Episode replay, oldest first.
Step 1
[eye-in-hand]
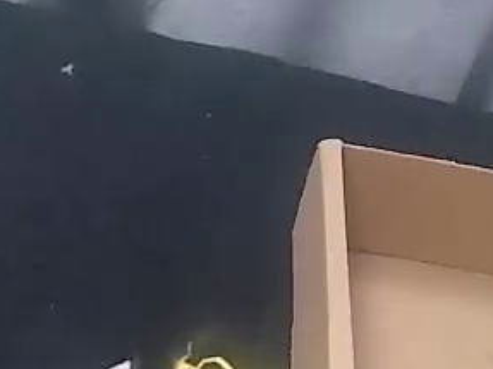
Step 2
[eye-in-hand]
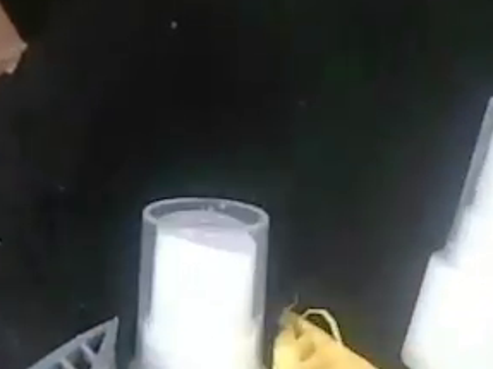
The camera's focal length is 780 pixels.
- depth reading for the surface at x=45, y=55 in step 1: 0.436 meters.
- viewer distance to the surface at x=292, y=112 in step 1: 0.440 meters.
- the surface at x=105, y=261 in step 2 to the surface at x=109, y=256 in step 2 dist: 0.001 meters.
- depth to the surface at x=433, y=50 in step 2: 0.126 meters.
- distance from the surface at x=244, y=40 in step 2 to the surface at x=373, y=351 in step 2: 0.057 meters.
